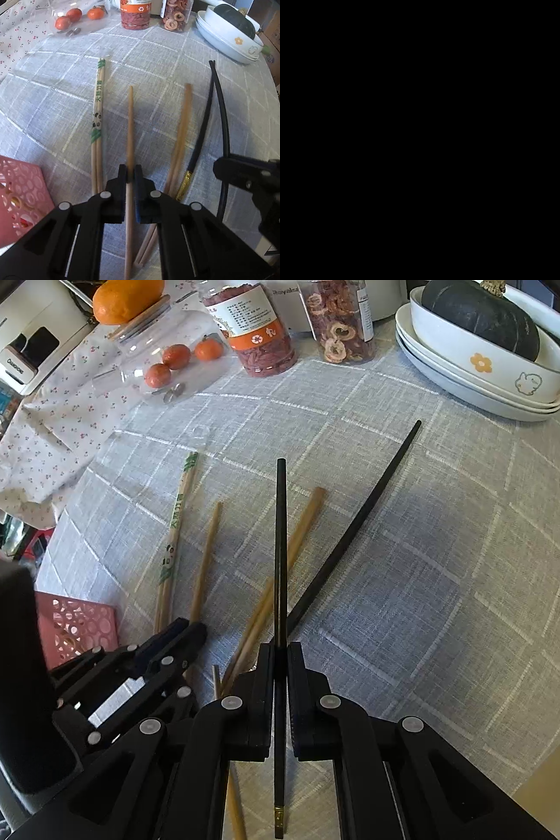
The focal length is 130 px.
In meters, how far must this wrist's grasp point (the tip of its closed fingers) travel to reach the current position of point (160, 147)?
0.04

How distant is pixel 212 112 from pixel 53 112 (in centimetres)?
19.9

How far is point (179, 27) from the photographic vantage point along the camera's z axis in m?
0.18

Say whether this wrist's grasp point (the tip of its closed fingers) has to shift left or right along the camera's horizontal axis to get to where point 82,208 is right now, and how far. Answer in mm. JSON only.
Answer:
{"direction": "left", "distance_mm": 24}

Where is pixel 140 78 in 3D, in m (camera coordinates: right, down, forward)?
(0.002, -0.077, 0.153)

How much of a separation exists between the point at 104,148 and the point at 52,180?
0.227ft

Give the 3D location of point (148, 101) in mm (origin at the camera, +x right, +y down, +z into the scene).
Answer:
(10, -44, 146)

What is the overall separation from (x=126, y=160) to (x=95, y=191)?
0.04m

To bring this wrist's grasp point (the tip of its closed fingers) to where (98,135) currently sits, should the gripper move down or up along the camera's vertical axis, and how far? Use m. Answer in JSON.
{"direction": "up", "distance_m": 0.035}

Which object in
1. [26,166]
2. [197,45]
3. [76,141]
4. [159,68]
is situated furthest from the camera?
[197,45]

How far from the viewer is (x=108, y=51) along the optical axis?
164 mm

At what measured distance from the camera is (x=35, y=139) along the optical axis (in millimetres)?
124

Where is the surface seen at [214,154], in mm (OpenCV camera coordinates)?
(86, 17, 136)

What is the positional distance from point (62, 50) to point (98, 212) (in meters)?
0.25

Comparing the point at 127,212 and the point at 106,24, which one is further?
the point at 106,24

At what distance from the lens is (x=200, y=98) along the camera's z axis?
0.15 meters

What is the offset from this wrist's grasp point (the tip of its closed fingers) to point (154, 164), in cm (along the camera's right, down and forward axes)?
(2.5, -0.7, -0.2)

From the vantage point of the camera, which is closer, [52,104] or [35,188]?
[35,188]

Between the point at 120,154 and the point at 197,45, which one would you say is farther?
the point at 197,45

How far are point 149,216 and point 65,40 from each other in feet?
0.99

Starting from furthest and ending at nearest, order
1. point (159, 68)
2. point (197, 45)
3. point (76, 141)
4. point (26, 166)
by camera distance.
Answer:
point (197, 45) > point (159, 68) > point (76, 141) > point (26, 166)

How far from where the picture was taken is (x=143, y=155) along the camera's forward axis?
0.13 meters

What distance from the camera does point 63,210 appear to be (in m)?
0.06

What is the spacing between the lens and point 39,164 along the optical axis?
11.7 centimetres

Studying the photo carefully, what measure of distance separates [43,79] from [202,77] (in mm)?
239

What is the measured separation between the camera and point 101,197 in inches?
2.94

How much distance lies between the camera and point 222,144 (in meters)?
0.14
